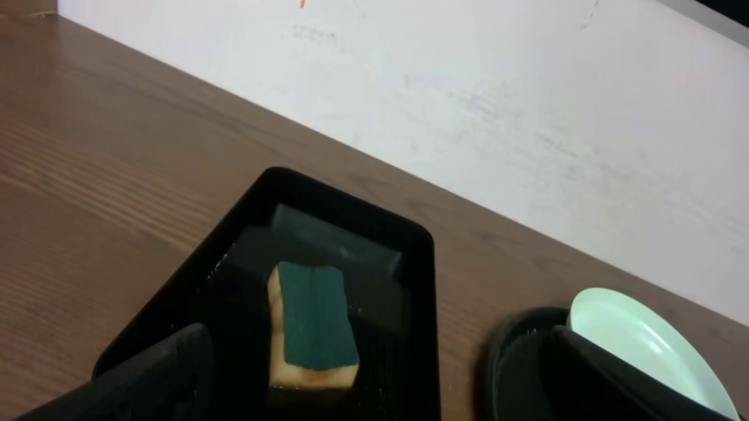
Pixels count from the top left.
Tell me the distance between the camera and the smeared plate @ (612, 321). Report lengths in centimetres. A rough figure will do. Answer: 44
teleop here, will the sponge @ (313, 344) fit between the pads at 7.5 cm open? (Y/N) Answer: Y
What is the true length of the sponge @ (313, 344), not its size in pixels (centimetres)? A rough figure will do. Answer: 9
